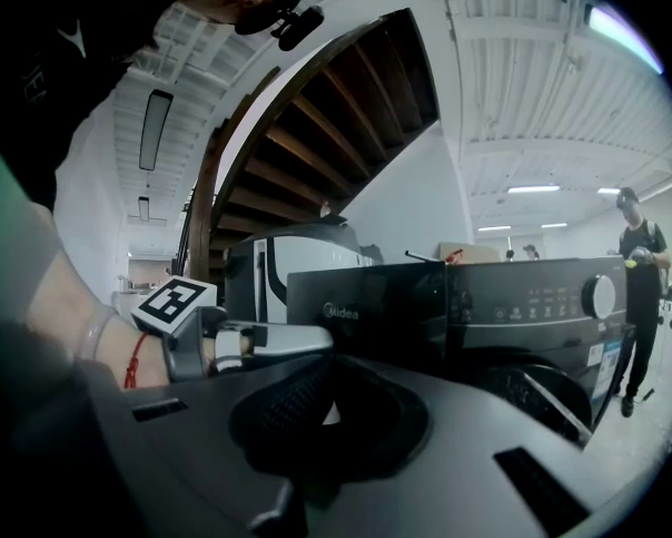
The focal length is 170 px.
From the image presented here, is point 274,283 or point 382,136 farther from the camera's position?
point 382,136

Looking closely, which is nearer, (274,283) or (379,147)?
(274,283)

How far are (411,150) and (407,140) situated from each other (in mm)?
116

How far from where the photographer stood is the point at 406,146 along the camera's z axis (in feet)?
4.924

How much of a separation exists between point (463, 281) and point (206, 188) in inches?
70.31

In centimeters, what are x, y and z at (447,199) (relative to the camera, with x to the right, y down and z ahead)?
(111.9, -69.7, 142.4)

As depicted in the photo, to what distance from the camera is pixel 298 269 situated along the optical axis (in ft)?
1.997

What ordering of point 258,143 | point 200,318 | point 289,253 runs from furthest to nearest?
1. point 258,143
2. point 289,253
3. point 200,318

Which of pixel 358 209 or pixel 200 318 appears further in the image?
pixel 358 209

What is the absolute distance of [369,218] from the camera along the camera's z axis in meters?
1.800

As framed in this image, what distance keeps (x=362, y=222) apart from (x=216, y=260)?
1661 mm

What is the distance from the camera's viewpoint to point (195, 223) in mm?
1123

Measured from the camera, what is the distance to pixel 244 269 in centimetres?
69.6

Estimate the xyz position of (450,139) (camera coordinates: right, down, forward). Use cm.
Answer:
(131.7, -150.8, 142.8)

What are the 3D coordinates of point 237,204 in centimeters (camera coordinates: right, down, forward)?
(-80.3, -52.8, 120.7)

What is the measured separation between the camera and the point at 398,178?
1626 mm

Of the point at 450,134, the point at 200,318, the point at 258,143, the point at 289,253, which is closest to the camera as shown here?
the point at 200,318

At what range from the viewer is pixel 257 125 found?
2.829ft

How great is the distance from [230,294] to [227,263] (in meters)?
0.152

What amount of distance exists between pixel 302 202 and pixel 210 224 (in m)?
0.887

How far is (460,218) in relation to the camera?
138.3 centimetres

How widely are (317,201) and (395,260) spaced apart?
1.020m

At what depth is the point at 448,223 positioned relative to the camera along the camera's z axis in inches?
56.45
